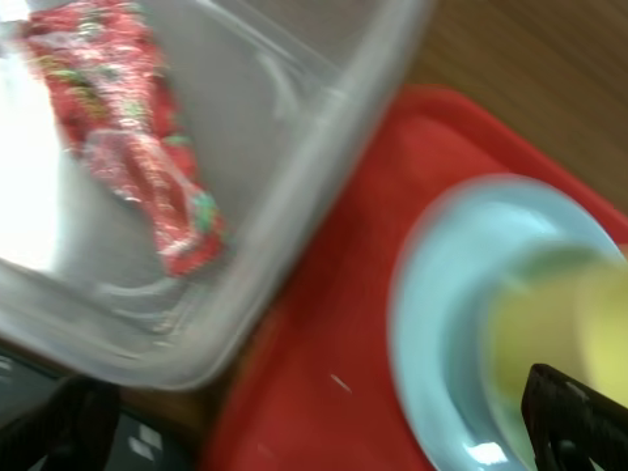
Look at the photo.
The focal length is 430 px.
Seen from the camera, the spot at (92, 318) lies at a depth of 18.1 cm.
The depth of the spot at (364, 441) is 20.8 cm.
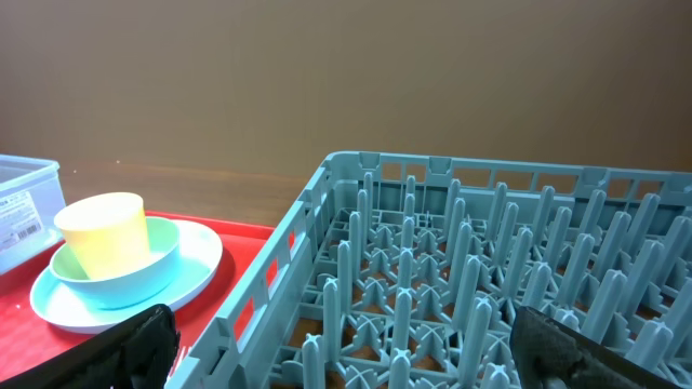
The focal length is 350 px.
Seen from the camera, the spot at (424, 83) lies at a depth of 55.2 cm.
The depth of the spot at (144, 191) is 61.0 cm.
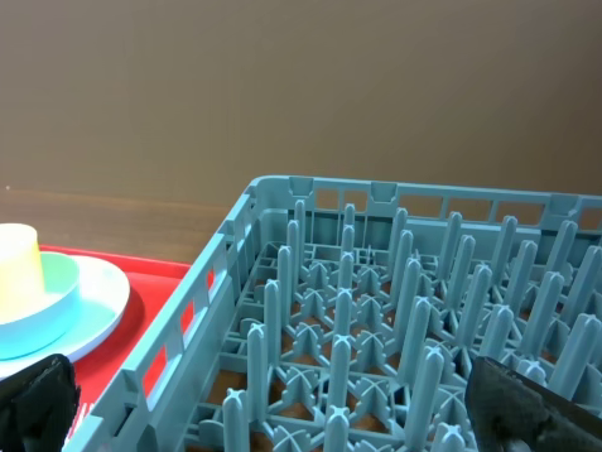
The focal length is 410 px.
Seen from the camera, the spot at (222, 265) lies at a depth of 34.9 cm.
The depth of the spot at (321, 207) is 49.9 cm.
